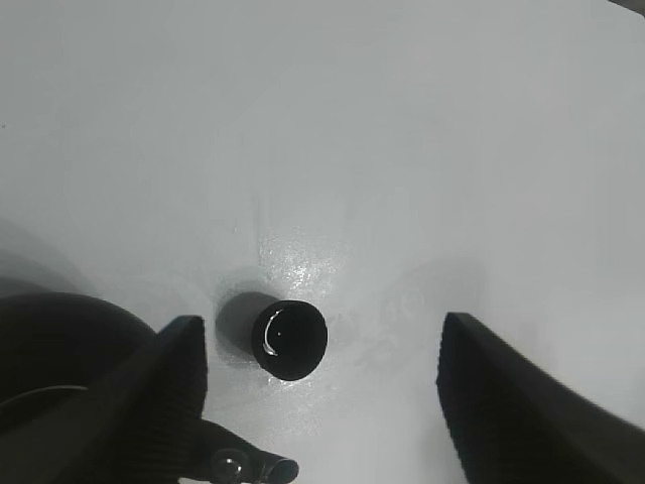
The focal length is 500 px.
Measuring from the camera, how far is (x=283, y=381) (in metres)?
0.333

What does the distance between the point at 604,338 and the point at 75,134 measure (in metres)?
0.523

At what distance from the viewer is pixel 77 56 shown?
27.5 centimetres

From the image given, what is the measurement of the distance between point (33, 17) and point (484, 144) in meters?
0.350

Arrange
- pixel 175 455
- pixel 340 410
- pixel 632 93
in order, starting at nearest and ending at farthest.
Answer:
pixel 175 455
pixel 340 410
pixel 632 93

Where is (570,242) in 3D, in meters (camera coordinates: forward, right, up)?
(0.498, 0.249, -0.022)

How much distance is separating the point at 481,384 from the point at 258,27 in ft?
0.976

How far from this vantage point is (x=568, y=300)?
1.619ft

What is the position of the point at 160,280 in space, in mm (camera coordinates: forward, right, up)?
(293, -94, -36)

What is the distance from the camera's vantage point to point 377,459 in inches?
14.64

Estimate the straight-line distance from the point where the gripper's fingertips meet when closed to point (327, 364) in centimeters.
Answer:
24.2

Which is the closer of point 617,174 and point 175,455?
point 175,455

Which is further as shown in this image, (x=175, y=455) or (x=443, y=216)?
(x=443, y=216)

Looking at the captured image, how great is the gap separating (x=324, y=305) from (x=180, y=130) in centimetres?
15.2

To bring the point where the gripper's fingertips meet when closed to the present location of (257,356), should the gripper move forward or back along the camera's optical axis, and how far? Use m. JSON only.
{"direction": "forward", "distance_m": 0.186}

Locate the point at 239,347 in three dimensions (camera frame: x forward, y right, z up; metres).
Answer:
(0.318, -0.052, -0.081)

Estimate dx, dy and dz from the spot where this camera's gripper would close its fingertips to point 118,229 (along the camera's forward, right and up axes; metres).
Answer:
(0.161, -0.114, 0.026)

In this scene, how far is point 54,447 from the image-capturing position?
2.60 inches

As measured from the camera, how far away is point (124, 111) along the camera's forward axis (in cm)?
28.7

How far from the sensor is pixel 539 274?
47.4 cm

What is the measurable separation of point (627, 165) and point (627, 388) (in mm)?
245

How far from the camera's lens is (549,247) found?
0.482 m

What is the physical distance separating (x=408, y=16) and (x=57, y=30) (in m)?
0.262

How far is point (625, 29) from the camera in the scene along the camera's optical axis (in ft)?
1.904

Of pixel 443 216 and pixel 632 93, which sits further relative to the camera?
pixel 632 93

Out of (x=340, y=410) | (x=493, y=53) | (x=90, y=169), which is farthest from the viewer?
(x=493, y=53)

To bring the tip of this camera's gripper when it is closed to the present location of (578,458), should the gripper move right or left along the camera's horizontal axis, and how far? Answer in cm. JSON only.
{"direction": "right", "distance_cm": 3.3}
